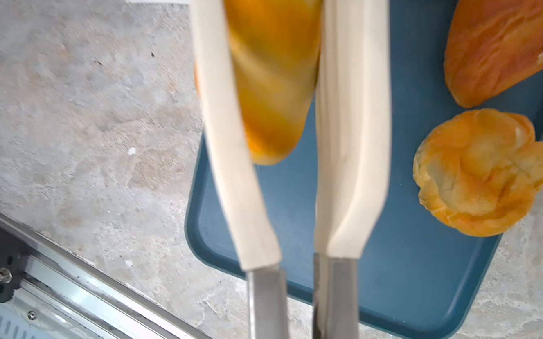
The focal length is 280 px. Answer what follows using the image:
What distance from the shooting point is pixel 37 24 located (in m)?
0.312

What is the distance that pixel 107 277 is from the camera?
1.028 ft

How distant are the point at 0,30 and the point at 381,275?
43.7 cm

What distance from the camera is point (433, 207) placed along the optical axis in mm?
198

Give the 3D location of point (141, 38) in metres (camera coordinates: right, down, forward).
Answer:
(-0.119, -0.113, 0.288)

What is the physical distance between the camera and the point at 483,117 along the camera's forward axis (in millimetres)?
184

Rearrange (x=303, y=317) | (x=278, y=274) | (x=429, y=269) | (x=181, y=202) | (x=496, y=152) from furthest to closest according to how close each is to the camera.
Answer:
(x=181, y=202) → (x=303, y=317) → (x=429, y=269) → (x=496, y=152) → (x=278, y=274)

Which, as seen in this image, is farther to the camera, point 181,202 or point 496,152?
point 181,202

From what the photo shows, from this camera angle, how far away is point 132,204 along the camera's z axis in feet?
0.980

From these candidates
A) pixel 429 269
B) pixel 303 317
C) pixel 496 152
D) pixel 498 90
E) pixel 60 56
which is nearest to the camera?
pixel 496 152

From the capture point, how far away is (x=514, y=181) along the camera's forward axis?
17.6 centimetres

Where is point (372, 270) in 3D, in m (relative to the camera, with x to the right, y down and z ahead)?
(0.094, 0.088, 0.239)

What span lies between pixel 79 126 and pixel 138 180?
0.079 m

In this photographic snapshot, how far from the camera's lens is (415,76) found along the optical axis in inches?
8.89

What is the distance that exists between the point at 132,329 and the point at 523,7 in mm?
427

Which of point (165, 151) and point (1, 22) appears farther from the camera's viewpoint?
point (1, 22)

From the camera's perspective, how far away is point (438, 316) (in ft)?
0.748

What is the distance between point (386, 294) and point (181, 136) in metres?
0.241

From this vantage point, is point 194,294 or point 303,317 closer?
point 303,317

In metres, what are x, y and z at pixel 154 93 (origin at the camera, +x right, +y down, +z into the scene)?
(-0.111, -0.066, 0.288)

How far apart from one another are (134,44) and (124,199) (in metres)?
0.141

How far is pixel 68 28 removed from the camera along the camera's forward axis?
304 millimetres

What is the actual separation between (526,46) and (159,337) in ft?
1.330
